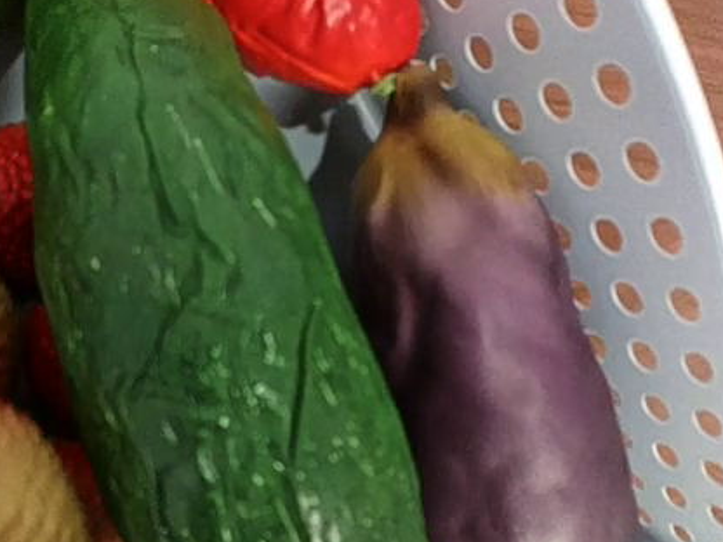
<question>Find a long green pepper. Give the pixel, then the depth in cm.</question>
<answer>[228, 377], 5.8cm</answer>
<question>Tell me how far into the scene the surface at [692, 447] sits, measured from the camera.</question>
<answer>11.9cm</answer>
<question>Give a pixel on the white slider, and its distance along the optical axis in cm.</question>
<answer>I can't see the white slider here.</answer>
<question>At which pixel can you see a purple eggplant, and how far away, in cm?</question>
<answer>[504, 429], 10.1cm</answer>
